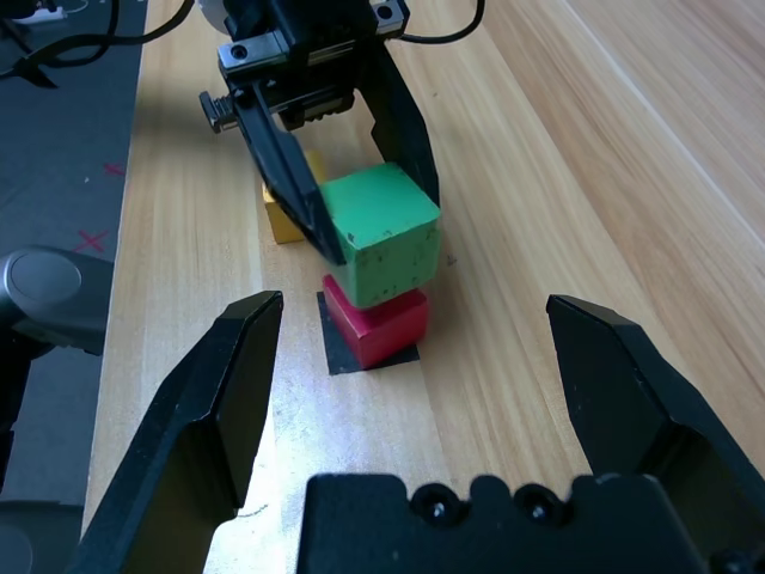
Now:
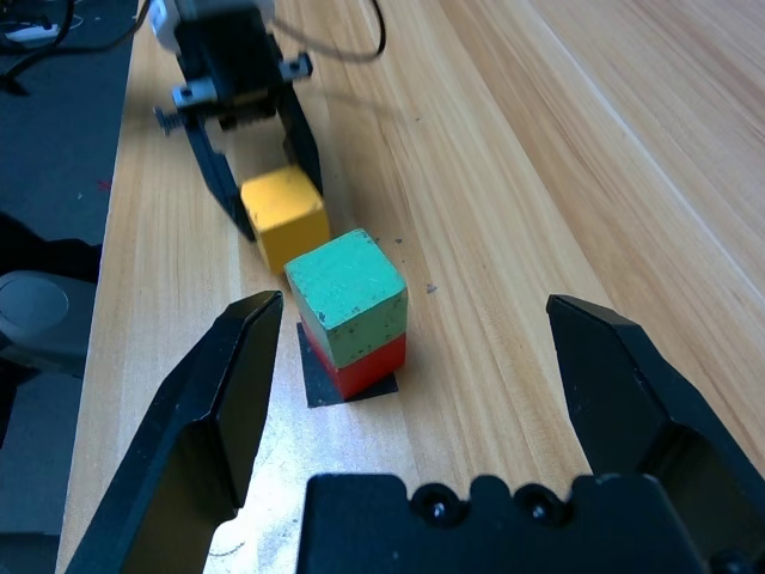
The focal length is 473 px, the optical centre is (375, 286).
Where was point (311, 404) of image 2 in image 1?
[332, 372]
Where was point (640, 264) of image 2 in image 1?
[661, 238]
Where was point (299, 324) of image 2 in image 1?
[320, 293]
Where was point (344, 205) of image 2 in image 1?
hidden
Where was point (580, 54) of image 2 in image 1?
[599, 30]
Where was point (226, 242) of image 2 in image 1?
[244, 210]
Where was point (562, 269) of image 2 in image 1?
[583, 243]
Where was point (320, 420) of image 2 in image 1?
[342, 387]
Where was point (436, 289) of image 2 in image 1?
[457, 262]
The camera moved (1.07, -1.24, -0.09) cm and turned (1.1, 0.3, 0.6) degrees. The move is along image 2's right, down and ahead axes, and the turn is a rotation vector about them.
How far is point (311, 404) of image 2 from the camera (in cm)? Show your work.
Match in image 1: (332, 372)
Lens distortion: small
Without the rotation = (332, 372) rotated by (-1.1, -0.3, -0.6) degrees = (330, 382)
Shift in y = 382 - 404 = -22 px
Pixels from centre = 382 - 286 = 96 px
Depth = (focal length * move down - pixels from centre * move ahead) / shift = (473 * (-1.24) - 96 * (-0.09)) / (-22) = (-586.52 - (-8.64)) / (-22) = -577.88 / (-22) = 26.3 cm
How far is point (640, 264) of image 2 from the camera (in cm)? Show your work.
Match in image 1: (661, 238)
Lens distortion: small
Without the rotation = (661, 238) rotated by (-1.1, -0.3, -0.6) degrees = (657, 244)
Shift in y = 244 - 264 = -20 px
Pixels from centre = 244 - 286 = -42 px
Depth = (focal length * move down - pixels from centre * move ahead) / shift = (473 * (-1.24) - (-42) * (-0.09)) / (-20) = (-586.52 - 3.78) / (-20) = -590.3 / (-20) = 29.5 cm
